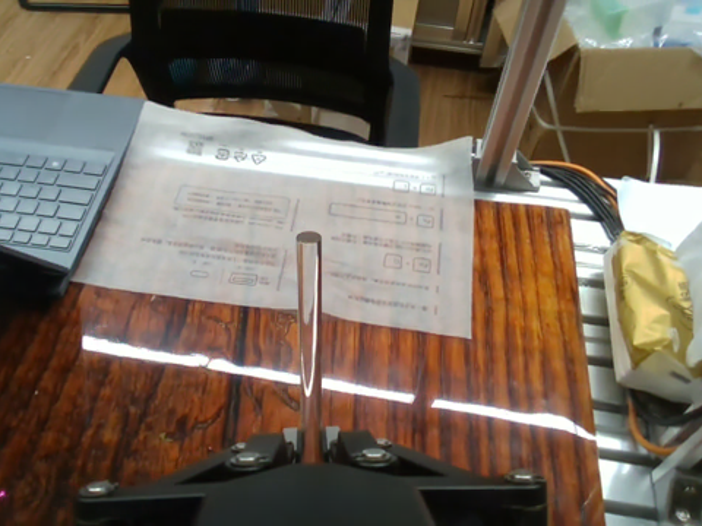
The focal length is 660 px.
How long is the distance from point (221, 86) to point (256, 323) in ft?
2.883

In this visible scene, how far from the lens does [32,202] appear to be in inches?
23.29

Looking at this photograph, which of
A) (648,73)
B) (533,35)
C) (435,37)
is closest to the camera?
(533,35)

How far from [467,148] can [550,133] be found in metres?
1.120

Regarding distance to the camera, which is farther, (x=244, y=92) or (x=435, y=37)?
(x=435, y=37)

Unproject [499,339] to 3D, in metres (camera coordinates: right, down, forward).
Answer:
(0.122, 0.063, 0.550)

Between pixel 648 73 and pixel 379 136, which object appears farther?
pixel 648 73

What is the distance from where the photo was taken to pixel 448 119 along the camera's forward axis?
1959 mm

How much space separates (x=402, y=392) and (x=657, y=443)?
184 mm

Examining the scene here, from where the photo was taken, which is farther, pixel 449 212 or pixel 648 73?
pixel 648 73

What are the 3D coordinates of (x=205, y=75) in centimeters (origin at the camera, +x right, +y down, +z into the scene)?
(-28.7, -37.0, 129.0)

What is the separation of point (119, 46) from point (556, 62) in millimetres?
1019

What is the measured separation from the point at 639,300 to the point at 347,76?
858mm

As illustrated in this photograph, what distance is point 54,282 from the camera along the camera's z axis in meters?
0.547

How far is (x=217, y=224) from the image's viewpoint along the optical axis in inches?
24.00

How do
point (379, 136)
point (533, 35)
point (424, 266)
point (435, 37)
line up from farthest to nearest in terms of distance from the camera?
point (435, 37), point (379, 136), point (424, 266), point (533, 35)

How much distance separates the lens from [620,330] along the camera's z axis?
51.5cm

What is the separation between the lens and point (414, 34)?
6.621ft

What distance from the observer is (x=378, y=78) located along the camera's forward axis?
3.930 feet

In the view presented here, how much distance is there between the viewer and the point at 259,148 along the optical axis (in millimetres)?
674

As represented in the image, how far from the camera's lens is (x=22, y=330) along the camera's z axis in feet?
1.744

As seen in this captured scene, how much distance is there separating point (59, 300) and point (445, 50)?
1.730 meters

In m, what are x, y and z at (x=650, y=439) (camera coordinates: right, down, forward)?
(0.220, 0.130, 0.500)
